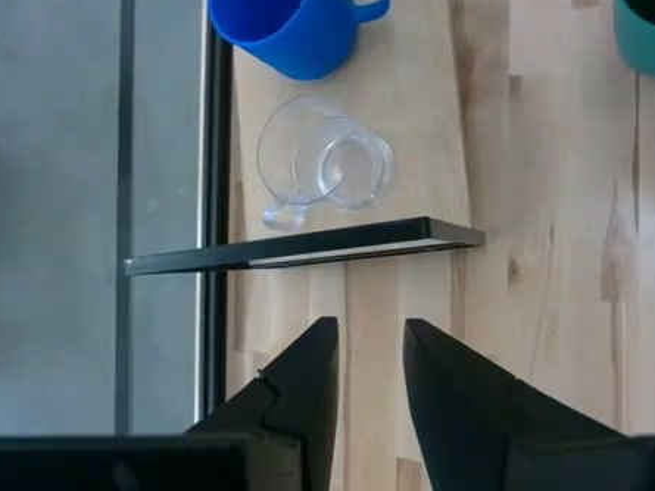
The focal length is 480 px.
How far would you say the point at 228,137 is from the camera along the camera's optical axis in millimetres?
498

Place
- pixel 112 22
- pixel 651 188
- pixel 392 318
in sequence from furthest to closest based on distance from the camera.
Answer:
pixel 112 22, pixel 392 318, pixel 651 188

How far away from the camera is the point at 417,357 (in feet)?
0.293

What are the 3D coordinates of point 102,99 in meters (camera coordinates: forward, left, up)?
(1.889, 0.892, 0.579)

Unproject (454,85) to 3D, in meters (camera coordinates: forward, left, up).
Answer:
(0.354, -0.093, 0.118)

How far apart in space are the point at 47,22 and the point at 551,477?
256.6 centimetres

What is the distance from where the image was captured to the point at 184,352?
5.385 feet

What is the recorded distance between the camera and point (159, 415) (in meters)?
1.690

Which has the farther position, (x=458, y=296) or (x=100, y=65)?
(x=100, y=65)

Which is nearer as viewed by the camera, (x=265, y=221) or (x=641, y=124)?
(x=641, y=124)

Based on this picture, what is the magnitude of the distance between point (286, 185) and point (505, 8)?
229 millimetres

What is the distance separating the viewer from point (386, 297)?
1.376ft

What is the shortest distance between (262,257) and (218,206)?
242mm

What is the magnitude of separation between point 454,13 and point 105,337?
5.947 ft

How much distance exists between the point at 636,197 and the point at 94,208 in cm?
192.2

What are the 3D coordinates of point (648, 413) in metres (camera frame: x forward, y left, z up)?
(0.330, -0.226, -0.119)

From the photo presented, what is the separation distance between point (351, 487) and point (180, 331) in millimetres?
1343

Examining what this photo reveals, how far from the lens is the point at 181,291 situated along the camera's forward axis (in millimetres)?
1659

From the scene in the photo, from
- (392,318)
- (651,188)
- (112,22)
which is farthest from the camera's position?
(112,22)

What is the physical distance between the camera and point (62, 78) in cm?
200.6

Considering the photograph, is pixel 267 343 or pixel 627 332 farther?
pixel 267 343

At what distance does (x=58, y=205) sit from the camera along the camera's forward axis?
1.983 metres

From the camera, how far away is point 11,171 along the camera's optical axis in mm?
2141
